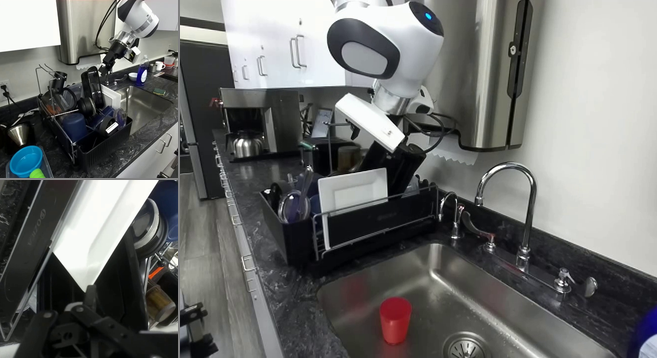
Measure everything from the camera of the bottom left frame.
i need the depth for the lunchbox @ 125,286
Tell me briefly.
Approximately 21.1cm.

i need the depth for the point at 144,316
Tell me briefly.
Approximately 16.5cm.

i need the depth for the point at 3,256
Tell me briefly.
Approximately 38.3cm.

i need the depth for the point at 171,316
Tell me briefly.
Approximately 94.8cm.

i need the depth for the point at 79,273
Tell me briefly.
Approximately 21.5cm.

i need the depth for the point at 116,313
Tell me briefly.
Approximately 23.2cm.

